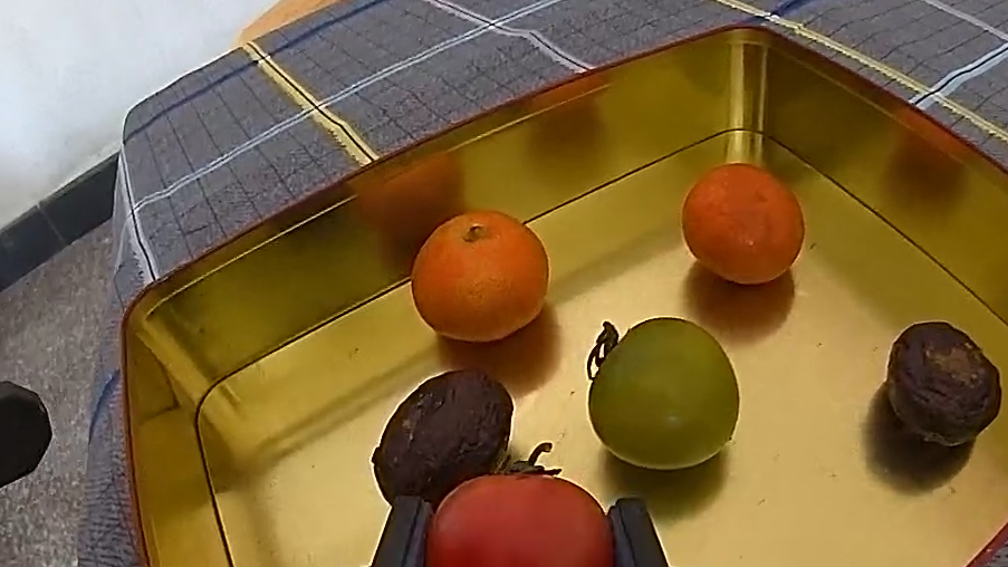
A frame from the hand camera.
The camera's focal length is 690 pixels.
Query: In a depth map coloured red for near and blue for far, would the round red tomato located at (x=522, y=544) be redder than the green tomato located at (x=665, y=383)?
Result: yes
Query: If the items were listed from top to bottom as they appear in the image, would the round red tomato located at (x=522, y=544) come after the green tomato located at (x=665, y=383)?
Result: yes
